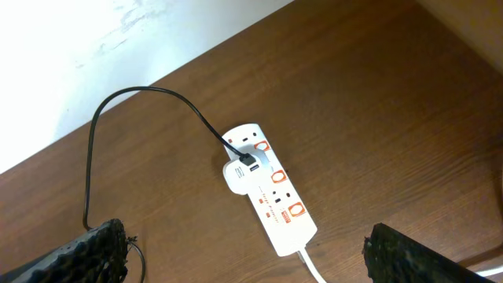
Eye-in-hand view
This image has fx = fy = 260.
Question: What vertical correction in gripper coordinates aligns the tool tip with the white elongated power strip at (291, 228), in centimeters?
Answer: 18.8 centimeters down

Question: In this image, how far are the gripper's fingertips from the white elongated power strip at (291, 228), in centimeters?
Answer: about 28.1 centimeters

